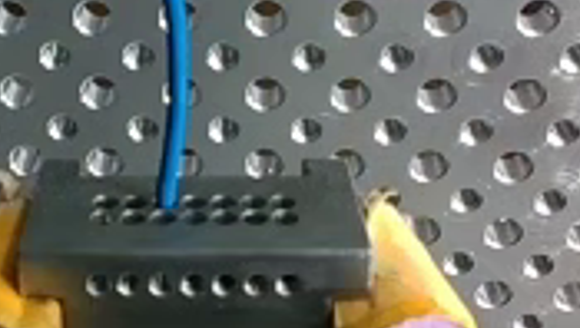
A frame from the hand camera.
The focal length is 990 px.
distant one of the dark grey connector at pixel (x=193, y=230), pixel (x=568, y=51)	pixel (x=568, y=51)
lens-to-pixel (x=233, y=303) distance	121 mm
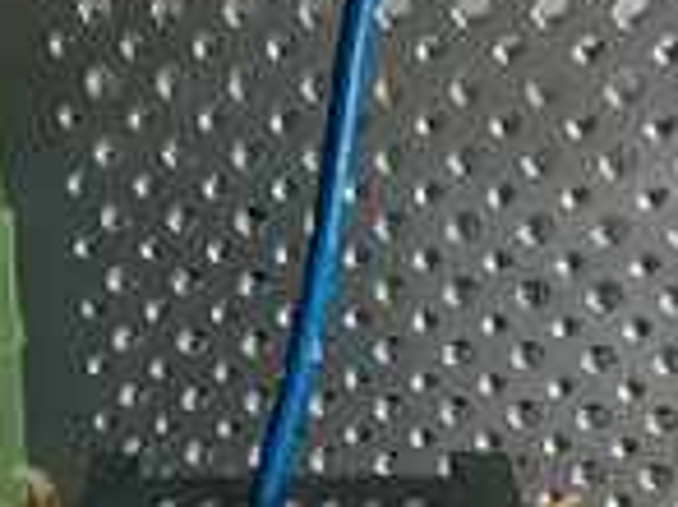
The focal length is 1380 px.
lens-to-pixel (x=380, y=71) distance	376 mm
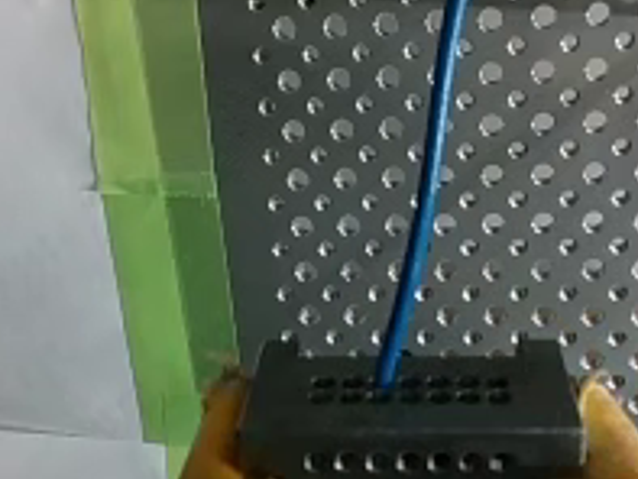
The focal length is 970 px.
lens-to-connector at pixel (x=409, y=419) distance	118 mm
